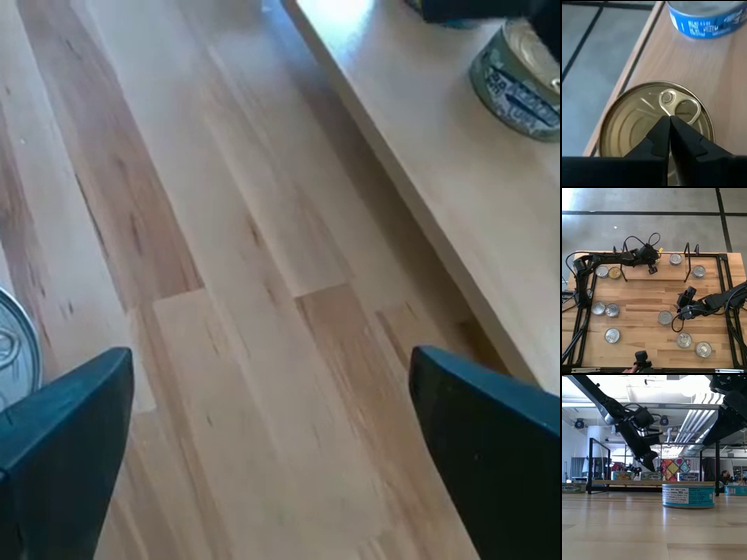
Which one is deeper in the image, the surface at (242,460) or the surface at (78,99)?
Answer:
surface at (78,99)
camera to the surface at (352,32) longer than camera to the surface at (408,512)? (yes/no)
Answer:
Yes
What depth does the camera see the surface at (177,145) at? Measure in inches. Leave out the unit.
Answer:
11.5
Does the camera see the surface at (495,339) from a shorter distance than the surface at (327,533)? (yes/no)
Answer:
No
